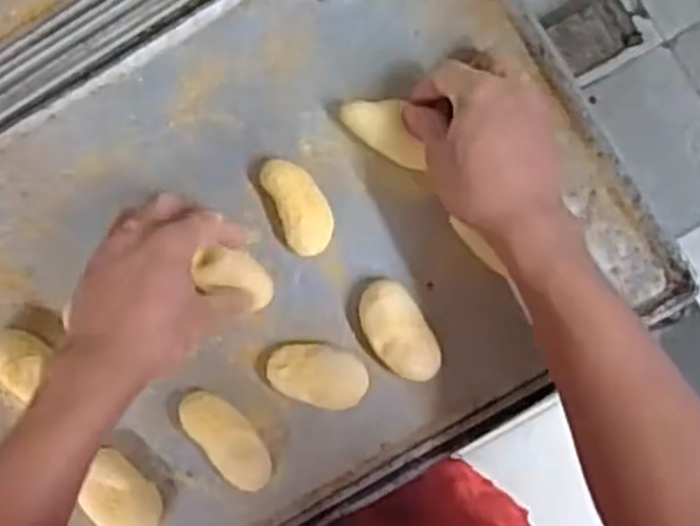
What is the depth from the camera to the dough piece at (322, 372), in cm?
57.0
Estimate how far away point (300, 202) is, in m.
0.56
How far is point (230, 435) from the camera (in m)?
0.56
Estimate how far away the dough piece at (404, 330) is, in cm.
56.5
